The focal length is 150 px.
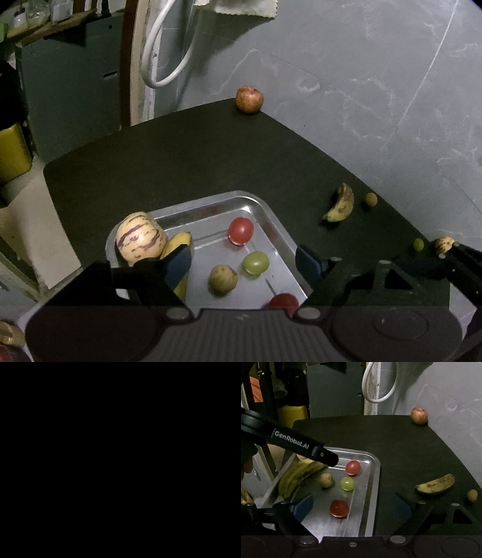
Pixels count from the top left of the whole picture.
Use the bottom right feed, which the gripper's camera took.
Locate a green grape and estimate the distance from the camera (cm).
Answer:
(347, 484), 28.5 cm

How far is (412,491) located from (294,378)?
5.394ft

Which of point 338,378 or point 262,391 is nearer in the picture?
point 338,378

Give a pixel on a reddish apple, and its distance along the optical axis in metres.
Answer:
(419, 416), 0.491 metres

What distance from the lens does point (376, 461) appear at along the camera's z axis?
1.112ft

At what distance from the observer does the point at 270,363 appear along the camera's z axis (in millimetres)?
1267

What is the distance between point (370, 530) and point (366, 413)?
742mm

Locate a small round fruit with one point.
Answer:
(472, 496)

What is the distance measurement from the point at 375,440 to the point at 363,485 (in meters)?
0.17

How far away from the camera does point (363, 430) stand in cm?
46.7

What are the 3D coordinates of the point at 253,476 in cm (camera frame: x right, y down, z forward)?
(-77.0, 12.3, 90.4)

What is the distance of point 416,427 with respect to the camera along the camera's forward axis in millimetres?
511

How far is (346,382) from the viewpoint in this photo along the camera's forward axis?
1.05m

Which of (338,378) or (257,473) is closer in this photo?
(257,473)

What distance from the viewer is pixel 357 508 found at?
267 millimetres

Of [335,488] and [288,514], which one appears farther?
[335,488]

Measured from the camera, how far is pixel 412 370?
55.4 cm

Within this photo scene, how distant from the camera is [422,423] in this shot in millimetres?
507

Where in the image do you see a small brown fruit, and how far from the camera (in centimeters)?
(326, 480), 28.3 centimeters

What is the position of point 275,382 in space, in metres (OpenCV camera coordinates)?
(-0.886, -0.804, 1.276)

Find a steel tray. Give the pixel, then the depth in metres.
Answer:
(371, 481), 0.304 metres

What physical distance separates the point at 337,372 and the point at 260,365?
0.81m

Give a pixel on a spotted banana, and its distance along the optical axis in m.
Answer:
[436,486], 0.275 m
